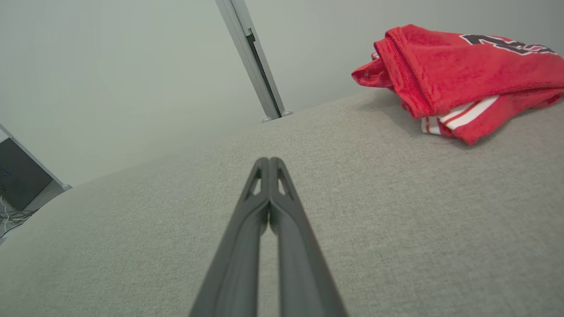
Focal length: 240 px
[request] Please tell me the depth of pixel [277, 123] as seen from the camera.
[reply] Somewhere near 437 millimeters.
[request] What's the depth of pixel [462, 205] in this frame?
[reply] It's about 194 millimeters away.
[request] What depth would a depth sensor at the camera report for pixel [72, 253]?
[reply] About 313 millimeters.
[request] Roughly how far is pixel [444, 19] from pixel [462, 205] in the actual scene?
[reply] Approximately 607 millimeters.
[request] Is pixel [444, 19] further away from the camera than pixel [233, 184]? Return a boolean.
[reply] true
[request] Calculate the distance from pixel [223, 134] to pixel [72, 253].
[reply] Straight line: 541 millimeters.
